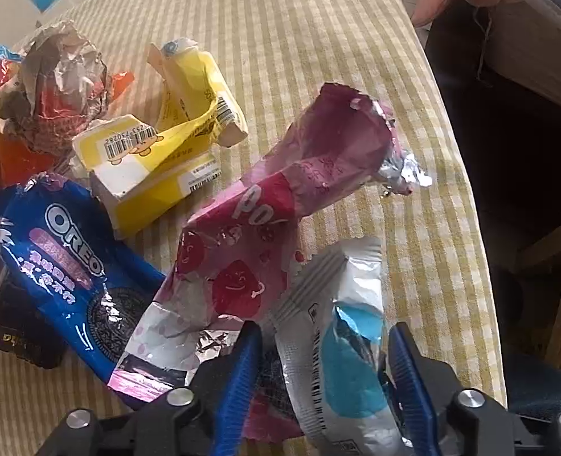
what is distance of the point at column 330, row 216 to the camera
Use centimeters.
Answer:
around 15.4 cm
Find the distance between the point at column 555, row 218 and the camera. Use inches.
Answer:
around 16.2 in
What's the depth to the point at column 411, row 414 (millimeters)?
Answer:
around 75 mm
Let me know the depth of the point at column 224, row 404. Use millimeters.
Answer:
around 76 mm
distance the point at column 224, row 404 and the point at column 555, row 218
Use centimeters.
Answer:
around 54.8 cm
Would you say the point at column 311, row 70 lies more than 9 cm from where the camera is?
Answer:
yes
